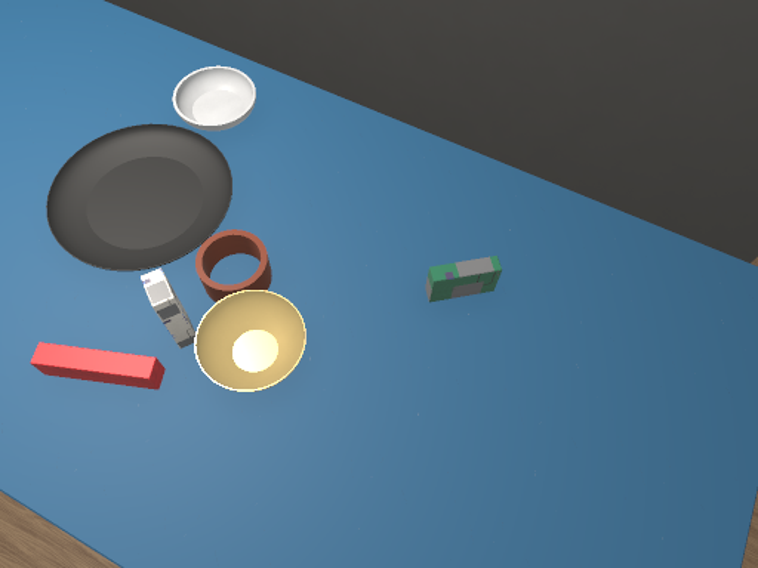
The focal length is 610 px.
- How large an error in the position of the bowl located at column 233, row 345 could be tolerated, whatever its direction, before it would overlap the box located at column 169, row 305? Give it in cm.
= 0.8
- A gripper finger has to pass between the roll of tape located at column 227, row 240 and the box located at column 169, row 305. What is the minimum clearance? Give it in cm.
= 3.6
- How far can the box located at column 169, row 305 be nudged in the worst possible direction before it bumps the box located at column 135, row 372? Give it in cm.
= 3.1
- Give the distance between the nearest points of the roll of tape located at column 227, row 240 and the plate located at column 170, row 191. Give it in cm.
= 1.7
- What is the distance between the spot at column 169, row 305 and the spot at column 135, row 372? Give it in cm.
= 10.1
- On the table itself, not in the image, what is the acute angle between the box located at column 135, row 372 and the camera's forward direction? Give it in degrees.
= 86
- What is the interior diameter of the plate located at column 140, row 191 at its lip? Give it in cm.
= 25.7
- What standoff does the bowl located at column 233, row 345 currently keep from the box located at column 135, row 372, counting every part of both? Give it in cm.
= 4.6
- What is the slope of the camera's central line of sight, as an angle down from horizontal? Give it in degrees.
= 61
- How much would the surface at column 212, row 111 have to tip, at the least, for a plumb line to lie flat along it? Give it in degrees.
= 90
